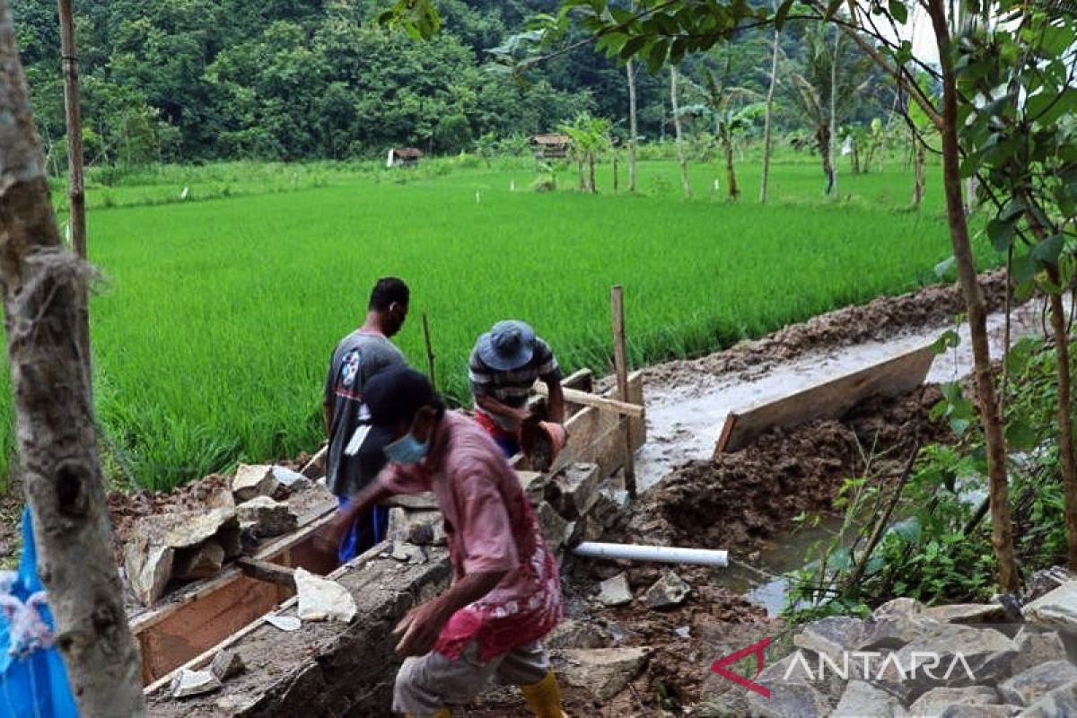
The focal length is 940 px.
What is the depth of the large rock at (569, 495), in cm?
405.1
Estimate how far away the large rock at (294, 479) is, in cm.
398.2
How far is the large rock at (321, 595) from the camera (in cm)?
278.7
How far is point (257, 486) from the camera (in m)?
3.812
